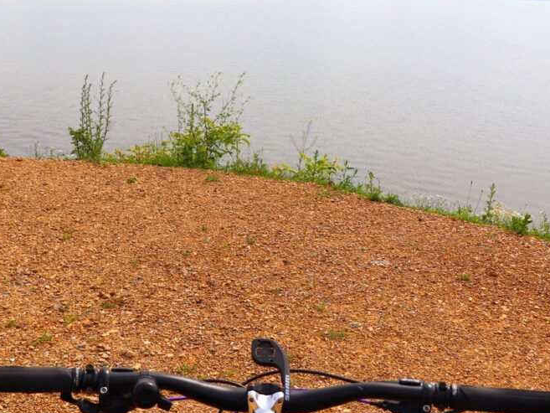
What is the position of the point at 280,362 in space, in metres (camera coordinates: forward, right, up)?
(2.23, 0.02, -0.54)

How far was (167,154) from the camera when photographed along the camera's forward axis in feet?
36.1

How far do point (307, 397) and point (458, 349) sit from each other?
3.69 meters

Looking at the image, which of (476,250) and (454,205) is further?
(454,205)

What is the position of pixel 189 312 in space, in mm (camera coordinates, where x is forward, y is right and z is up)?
(5759, -763, -943)

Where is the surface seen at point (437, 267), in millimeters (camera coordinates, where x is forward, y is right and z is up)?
(7028, 1798, -675)

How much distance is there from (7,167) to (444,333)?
6.78 meters

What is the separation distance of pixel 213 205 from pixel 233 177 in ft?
5.06

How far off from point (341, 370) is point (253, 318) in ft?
3.36

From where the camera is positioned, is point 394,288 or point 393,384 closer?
point 393,384

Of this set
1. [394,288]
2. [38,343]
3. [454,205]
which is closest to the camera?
[38,343]

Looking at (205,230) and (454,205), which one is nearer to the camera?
(205,230)

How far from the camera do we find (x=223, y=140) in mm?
10641

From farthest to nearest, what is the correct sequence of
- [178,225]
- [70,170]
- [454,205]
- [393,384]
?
[454,205] > [70,170] > [178,225] > [393,384]

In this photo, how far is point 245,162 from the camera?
11.9 meters

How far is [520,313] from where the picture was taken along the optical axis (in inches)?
244

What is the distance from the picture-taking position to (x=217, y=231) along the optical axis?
7553mm

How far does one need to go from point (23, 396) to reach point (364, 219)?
4.94 m

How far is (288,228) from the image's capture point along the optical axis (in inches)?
309

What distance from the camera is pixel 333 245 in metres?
7.44

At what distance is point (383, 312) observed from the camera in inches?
236

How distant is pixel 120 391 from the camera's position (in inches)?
81.5

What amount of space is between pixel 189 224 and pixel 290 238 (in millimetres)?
1235
